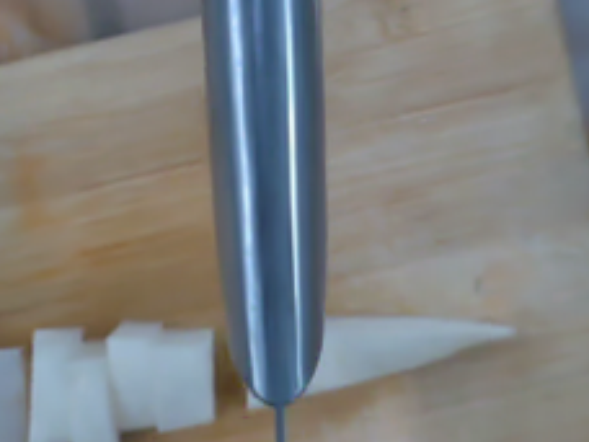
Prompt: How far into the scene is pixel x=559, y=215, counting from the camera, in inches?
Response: 12.7 in

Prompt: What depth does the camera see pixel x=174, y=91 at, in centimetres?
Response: 32.3 cm

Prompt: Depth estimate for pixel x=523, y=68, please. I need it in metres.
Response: 0.321 m

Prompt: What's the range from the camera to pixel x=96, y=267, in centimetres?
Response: 32.6 cm

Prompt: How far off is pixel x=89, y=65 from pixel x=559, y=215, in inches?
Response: 5.4 in

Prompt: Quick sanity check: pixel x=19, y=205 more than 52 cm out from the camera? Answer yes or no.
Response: no

